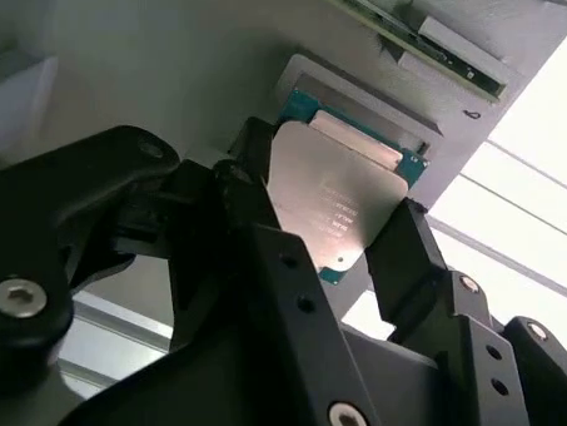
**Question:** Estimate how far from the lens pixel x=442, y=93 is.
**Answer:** 16.5 centimetres

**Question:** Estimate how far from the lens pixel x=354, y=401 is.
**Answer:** 6.5 centimetres

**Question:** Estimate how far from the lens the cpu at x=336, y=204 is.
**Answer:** 14.5 centimetres

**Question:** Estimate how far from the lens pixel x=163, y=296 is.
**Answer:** 21.4 centimetres

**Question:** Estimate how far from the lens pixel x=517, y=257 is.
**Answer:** 20.6 centimetres

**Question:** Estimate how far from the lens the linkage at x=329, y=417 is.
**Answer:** 6.1 centimetres

